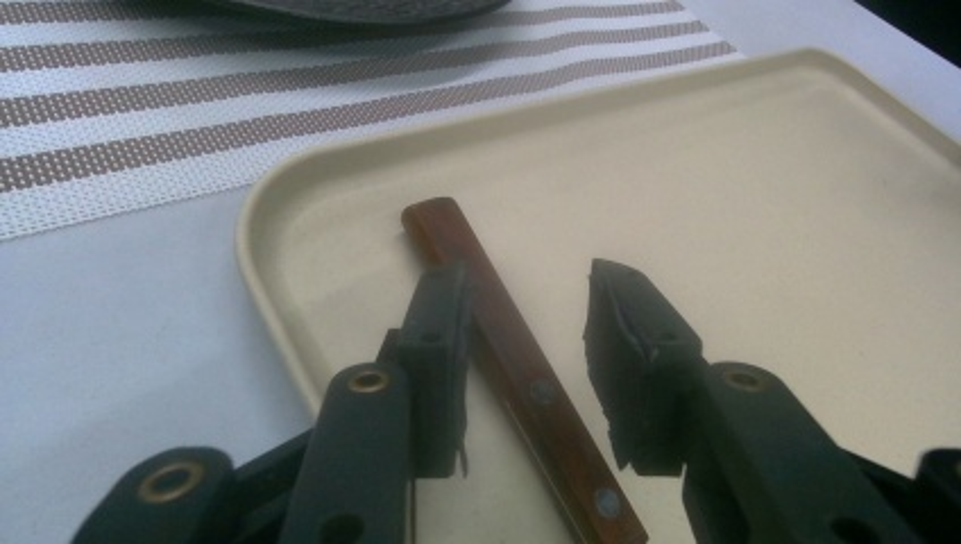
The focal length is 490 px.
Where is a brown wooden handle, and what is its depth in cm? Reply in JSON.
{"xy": [454, 234], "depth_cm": 13.4}
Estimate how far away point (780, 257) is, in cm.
19.2
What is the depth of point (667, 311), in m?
0.08
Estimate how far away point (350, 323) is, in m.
0.12
